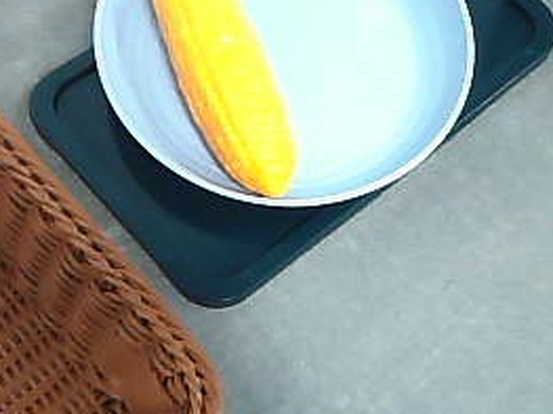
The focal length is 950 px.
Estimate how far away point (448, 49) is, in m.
0.53
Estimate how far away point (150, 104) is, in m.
0.51
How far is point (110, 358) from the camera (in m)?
0.43
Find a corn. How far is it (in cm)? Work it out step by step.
Location: (228, 80)
Opposite edges: (183, 96), (268, 59)
Size in the image = √((268 − 183)² + (96 − 59)²) = 93 px
Real size ≈ 4.9 cm
Distance = focal length × real size ÷ size in the image = 950 × 4.9 ÷ 93 = 50.1 cm
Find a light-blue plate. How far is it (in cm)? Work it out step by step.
Location: (358, 9)
Opposite edges: (93, 45), (474, 45)
Size in the image = 474 − 93 = 381 px
Real size ≈ 20.5 cm
Distance = focal length × real size ÷ size in the image = 950 × 20.5 ÷ 381 = 51.1 cm
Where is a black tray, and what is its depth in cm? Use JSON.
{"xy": [217, 249], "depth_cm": 48.8}
